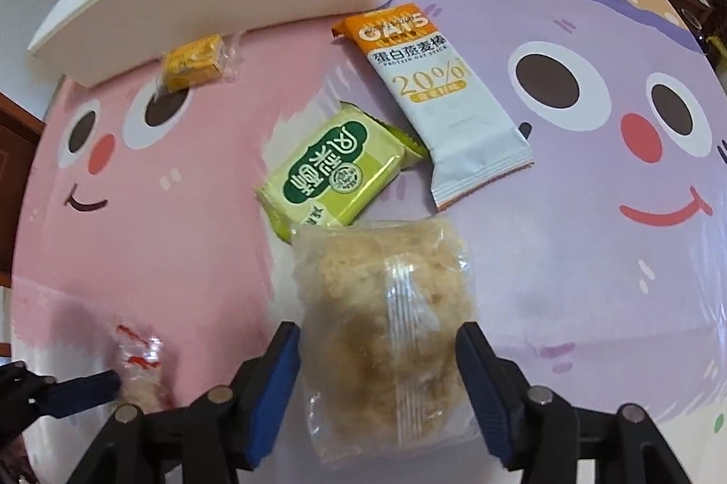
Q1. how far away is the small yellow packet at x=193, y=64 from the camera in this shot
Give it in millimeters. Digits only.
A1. 168

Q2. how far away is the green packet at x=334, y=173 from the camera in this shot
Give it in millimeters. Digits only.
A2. 138

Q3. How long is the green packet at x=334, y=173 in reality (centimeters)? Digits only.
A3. 6.8

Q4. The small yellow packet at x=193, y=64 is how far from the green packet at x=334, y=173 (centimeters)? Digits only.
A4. 13.1

